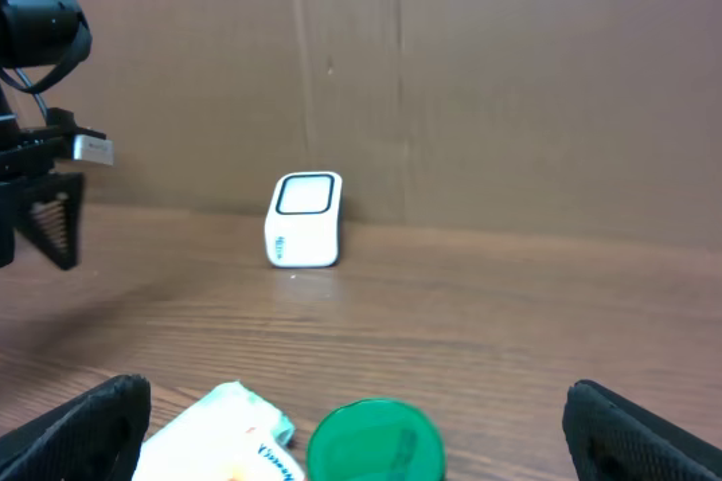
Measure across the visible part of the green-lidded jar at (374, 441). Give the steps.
True size ≈ 6.3 cm
Endpoints: (311, 441), (441, 441)
Size in pixels = 441 − 311 = 130 px
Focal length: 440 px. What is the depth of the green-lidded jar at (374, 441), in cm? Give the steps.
Depth = focal length × true size / size in pixels = 440 × 6.3 / 130 = 21.3 cm
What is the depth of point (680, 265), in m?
0.499
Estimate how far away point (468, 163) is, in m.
0.592
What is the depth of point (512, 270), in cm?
51.3
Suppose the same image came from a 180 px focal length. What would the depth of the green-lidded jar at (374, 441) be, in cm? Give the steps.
Depth = focal length × true size / size in pixels = 180 × 6.3 / 130 = 8.7 cm
